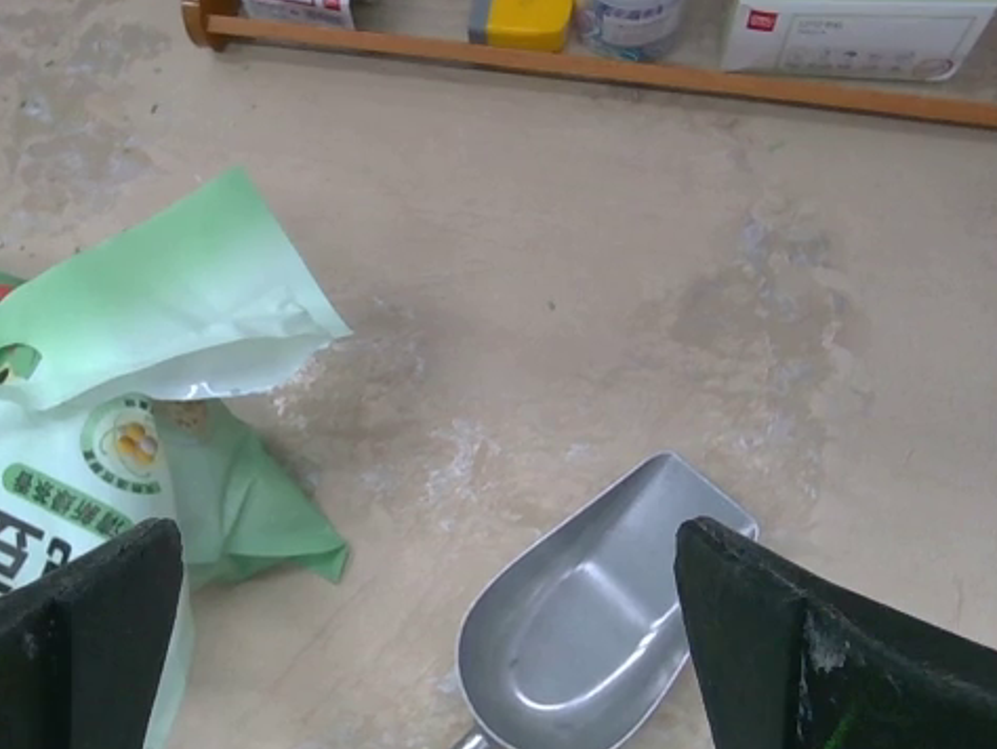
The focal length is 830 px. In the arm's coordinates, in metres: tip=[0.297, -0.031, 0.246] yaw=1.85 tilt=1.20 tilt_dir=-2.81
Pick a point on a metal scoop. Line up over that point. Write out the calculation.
Metal scoop: at (573, 644)
Where the gripper would land: (507, 634)
Error right in the picture ≈ 0.028 m
Error up in the picture ≈ -0.004 m
Picture right, in the arm's axes = (cos(yaw), sin(yaw)) = (cos(1.85), sin(1.85)) = (-0.276, 0.961)
Picture up, in the arm's axes = (-sin(yaw), cos(yaw)) = (-0.961, -0.276)
Move = error right * picture right + error up * picture up = 0.028 * (-0.276, 0.961) + (-0.004) * (-0.961, -0.276) = (-0.004, 0.028) m
New position = tip + move = (0.297, -0.031) + (-0.004, 0.028) = (0.293, -0.003) m
Distance to move = sqrt((-0.004)^2 + 0.028^2) = 0.028 m
Lined up to begin with (within 0.02 m)? 0.028 >= 0.02, so no
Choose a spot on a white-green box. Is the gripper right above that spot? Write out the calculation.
White-green box: at (899, 13)
Where the gripper would land: (507, 634)
Error right in the picture ≈ 0.190 m
Error up in the picture ≈ 0.269 m
Picture right, in the arm's axes = (cos(yaw), sin(yaw)) = (cos(1.85), sin(1.85)) = (-0.276, 0.961)
Picture up, in the arm's axes = (-sin(yaw), cos(yaw)) = (-0.961, -0.276)
Move = error right * picture right + error up * picture up = 0.190 * (-0.276, 0.961) + 0.269 * (-0.961, -0.276) = (-0.311, 0.108) m
New position = tip + move = (0.297, -0.031) + (-0.311, 0.108) = (-0.014, 0.077) m
Distance to move = sqrt((-0.311)^2 + 0.108^2) = 0.329 m
Lined up (within 0.02 m)? 0.329 >= 0.02, so no
